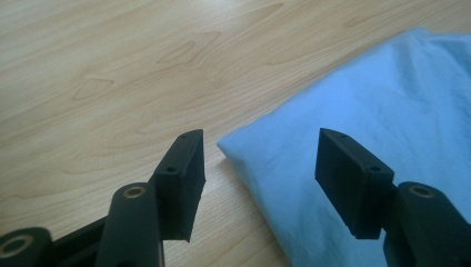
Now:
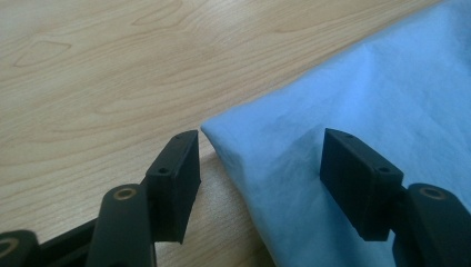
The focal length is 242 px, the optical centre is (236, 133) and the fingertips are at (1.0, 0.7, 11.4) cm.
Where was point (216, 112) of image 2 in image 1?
[225, 130]
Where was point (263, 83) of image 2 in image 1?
[259, 106]
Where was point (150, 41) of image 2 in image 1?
[172, 75]
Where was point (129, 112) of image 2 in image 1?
[161, 132]
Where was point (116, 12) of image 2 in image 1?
[144, 53]
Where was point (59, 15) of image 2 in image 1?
[101, 57]
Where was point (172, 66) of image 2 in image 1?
[190, 95]
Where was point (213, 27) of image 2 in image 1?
[219, 62]
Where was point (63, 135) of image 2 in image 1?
[115, 150]
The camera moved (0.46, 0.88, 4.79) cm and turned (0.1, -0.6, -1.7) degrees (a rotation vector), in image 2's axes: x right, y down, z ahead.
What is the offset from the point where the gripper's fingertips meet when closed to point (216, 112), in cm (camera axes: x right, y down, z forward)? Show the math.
Match in image 1: (225, 130)
Lens distortion: small
Corrected for the turn = (225, 130) rotated by (-0.1, 0.6, 1.7) degrees = (228, 130)
Parallax in y = 130 − 112 = 18 px
Pixels from centre = 130 − 133 = -3 px
Depth = (focal length × move down − pixels from centre × move ahead) / parallax = (242 × 0.88 − (-3) × 4.79) / 18 = (212.96 − (-14.37)) / 18 = 227.33 / 18 = 12.6 cm
Right of the camera = (x − centre x) × depth / focal length = (216 − 236) × 12.6 / 242 = -1.0 cm
Down from the camera = (y − centre y) × depth / focal length = (112 − 133) × 12.6 / 242 = -1.1 cm
From the fingertips = (right, down, depth) − fingertips = (-1.0, -1.1, 12.6) − (1.0, 0.7, 11.4) = (-2.0, -1.8, 1.2) cm
Between the fingers? no
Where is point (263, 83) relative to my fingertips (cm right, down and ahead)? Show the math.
Match in image 1: (259, 106)
Lens distortion: small
Corrected for the turn = (259, 106) rotated by (-0.1, 0.6, 1.7) degrees = (262, 107)
Parallax in y = 107 − 83 = 24 px
Pixels from centre = 107 − 133 = -26 px
Depth = (focal length × move down − pixels from centre × move ahead) / parallax = (242 × 0.88 − (-26) × 4.79) / 24 = (212.96 − (-124.54)) / 24 = 337.5 / 24 = 14.1 cm
Right of the camera = (x − centre x) × depth / focal length = (263 − 236) × 14.1 / 242 = 1.6 cm
Down from the camera = (y − centre y) × depth / focal length = (83 − 133) × 14.1 / 242 = -2.9 cm
From the fingertips = (right, down, depth) − fingertips = (1.6, -2.9, 14.1) − (1.0, 0.7, 11.4) = (0.6, -3.6, 2.7) cm
Between the fingers? no
